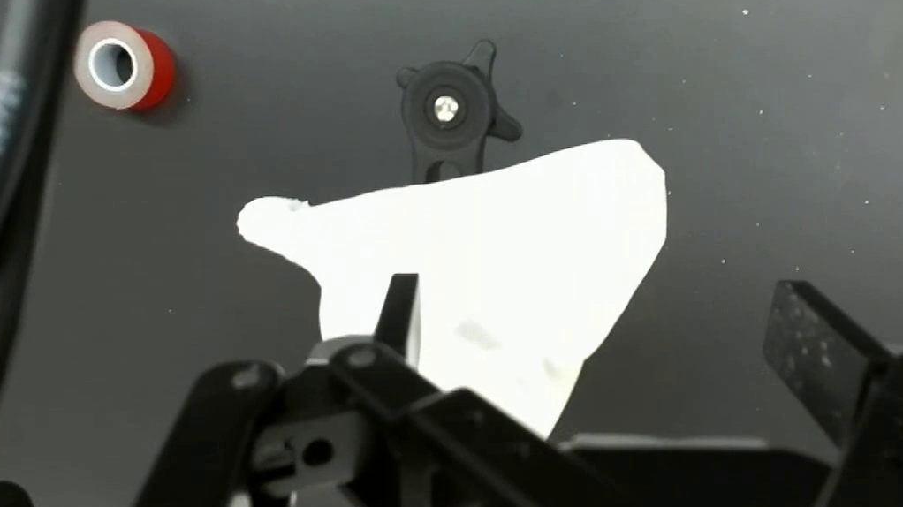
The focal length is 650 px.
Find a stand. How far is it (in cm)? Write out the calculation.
Location: (426, 117)
Edges: (406, 130), (498, 100)
Size in the image = √((498 - 406)² + (130 - 100)²) = 97 px
Physical size ≈ 6.1 cm
Depth = focal length × physical size / size in the image = 650 × 6.1 / 97 = 40.9 cm
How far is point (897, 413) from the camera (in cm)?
9.5
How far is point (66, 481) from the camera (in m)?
0.486
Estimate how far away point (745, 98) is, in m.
0.395
